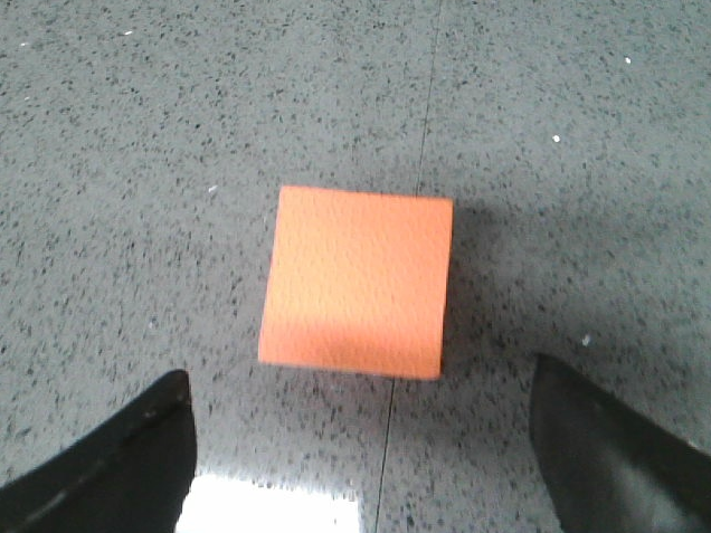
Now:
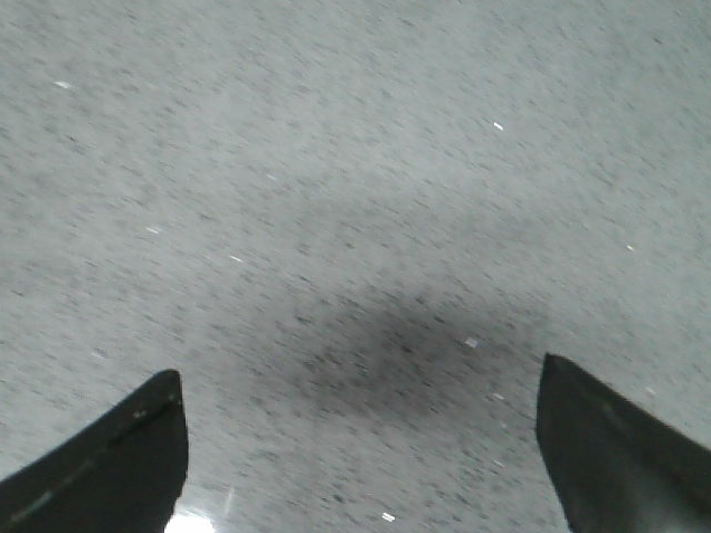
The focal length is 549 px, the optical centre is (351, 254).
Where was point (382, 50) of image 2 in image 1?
out of view
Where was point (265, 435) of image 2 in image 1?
[318, 429]
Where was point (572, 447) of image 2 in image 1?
on the gripper
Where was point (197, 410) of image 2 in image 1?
[243, 393]
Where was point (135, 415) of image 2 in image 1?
on the gripper
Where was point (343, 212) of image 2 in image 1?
[426, 172]
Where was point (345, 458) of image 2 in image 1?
[412, 468]
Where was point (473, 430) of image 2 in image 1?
hidden
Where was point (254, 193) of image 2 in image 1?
[322, 149]
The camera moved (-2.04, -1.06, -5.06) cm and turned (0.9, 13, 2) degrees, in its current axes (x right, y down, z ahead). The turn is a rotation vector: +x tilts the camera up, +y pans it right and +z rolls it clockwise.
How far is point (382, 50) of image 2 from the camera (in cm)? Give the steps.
Match in image 1: out of view, so can't triangulate
Depth: about 33.7 cm
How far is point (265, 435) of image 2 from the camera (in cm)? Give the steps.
Match in image 1: (318, 429)
Lens distortion: small
With the camera's turn undone = (318, 429) rotated by (-0.9, -13, -2) degrees = (195, 449)
Disparity in x = 195 - 265 = -70 px
Pixels from centre = 195 - 351 = -156 px
Depth = (focal length * move right - pixels from centre * move ahead) / disparity = (549 * (-2.04) - (-156) * (-5.06)) / (-70) = (-1119.96 - 789.36) / (-70) = -1909.32 / (-70) = 27.3 cm
